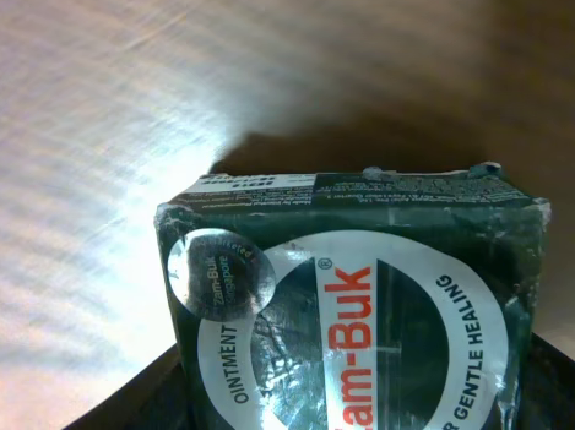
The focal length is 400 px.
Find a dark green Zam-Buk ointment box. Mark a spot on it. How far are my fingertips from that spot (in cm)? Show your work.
Where the fingertips would meet: at (338, 353), depth ≈ 9.5 cm
Dark green Zam-Buk ointment box: at (352, 278), depth ≈ 6.4 cm
Ahead = object depth - fingertip depth = 6.4 - 9.5 = -3.1 cm
Right of the fingertips ≈ 0.2 cm
Down from the fingertips ≈ -2.3 cm
Distance = √(ahead² + right² + down²) = √((-3.1)² + 0.2² + (-2.3)²) = 3.9 cm
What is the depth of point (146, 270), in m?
0.09
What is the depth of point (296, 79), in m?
0.08
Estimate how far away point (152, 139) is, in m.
0.08
